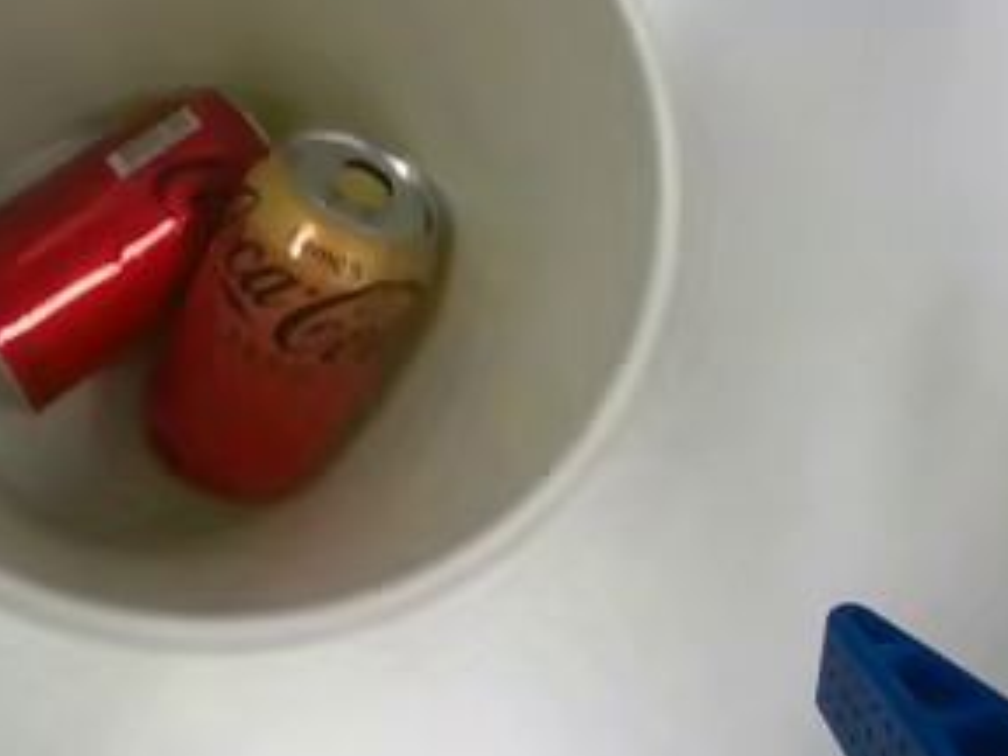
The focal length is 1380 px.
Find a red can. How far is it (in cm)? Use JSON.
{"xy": [78, 260], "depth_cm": 43.5}
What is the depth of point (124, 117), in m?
0.499
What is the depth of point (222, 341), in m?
0.415
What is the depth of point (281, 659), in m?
0.501
